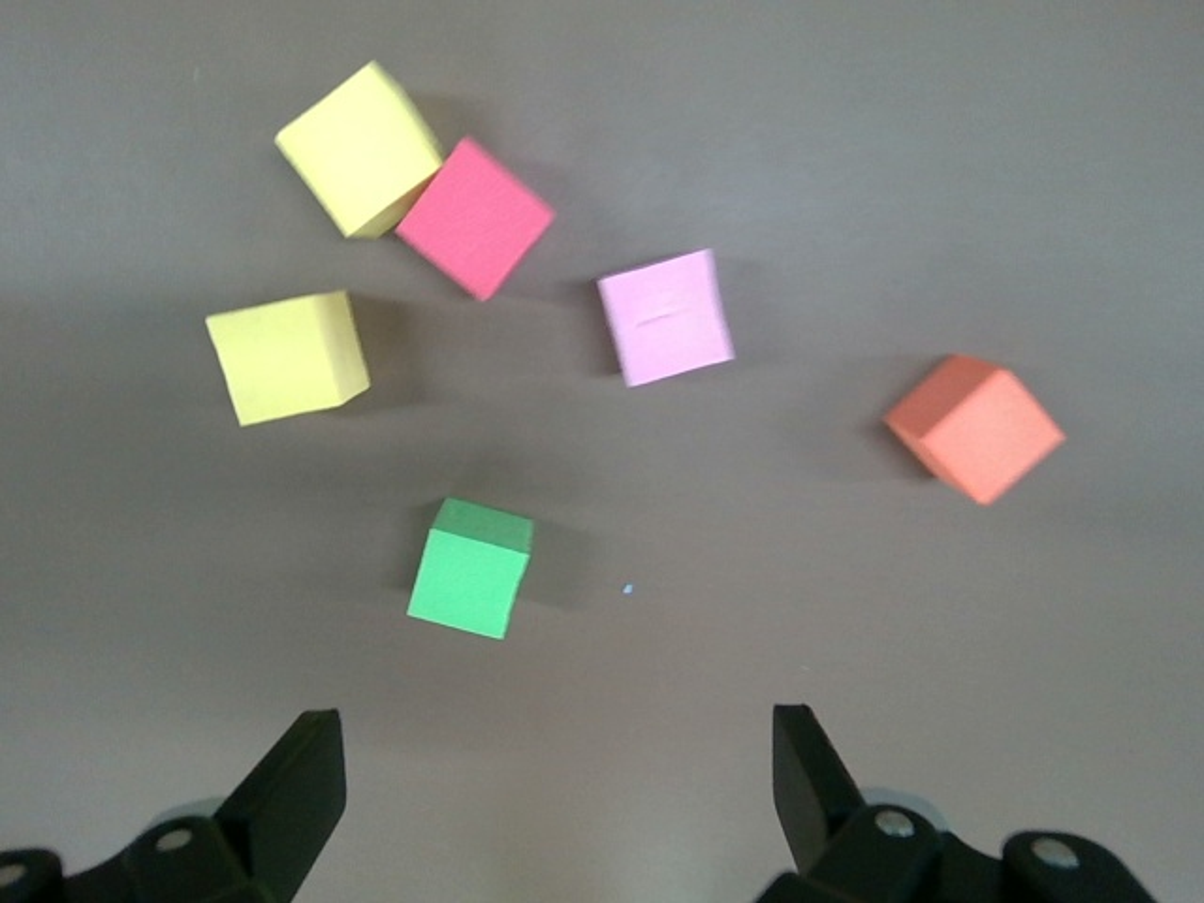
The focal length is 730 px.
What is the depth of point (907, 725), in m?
0.550
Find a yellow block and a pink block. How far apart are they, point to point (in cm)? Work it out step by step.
Yellow block: at (290, 356), depth: about 40.2 cm
Pink block: at (475, 221), depth: about 38.8 cm
Offset across the image: about 12.6 cm
Depth offset = 40.2 - 38.8 = 1.4 cm
Straight-line distance = sqrt(offset across the image^2 + depth offset^2) = sqrt(12.6^2 + 1.4^2) = 12.7 cm
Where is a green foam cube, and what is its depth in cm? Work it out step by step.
Pixel: (478, 546)
Edges: (456, 627), (489, 509)
Span in the image = sqrt((489 - 456)^2 + (627 - 509)^2) = 123 px
True span: about 7.8 cm
Depth = focal length * true span / span in the image = 730 * 7.8 / 123 = 46.3 cm
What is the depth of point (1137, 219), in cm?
45.7
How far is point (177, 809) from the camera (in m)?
0.545
